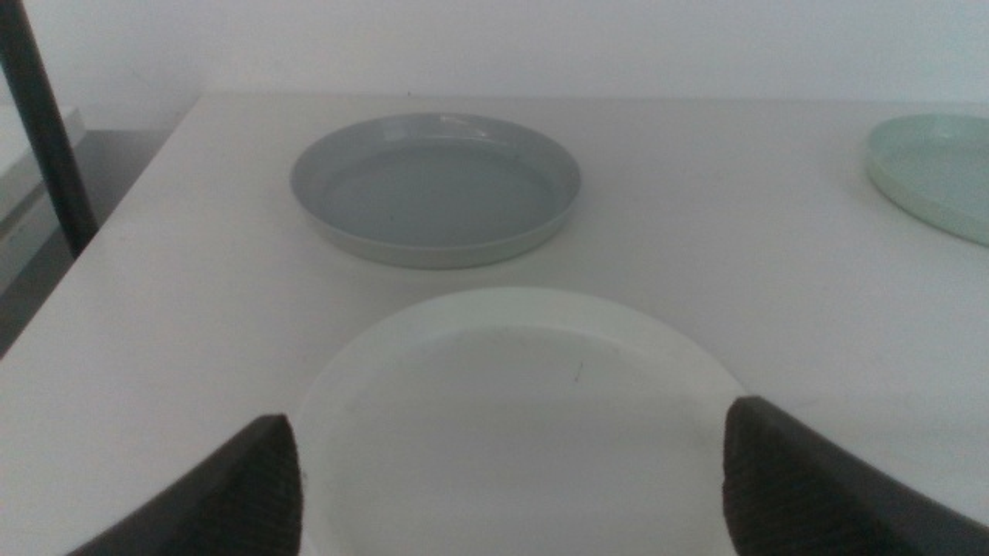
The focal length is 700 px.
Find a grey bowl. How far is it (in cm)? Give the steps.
Position in the image: (430, 190)
Edges: (294, 190), (577, 190)
Size in pixels = 577 − 294 = 283 px
Real size ≈ 18.5 cm
Depth = focal length × real size / size in pixels = 700 × 18.5 / 283 = 45.8 cm
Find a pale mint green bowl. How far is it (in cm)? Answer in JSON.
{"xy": [929, 149], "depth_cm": 56.9}
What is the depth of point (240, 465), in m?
0.096
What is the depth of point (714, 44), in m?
0.610
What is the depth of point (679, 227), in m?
0.457
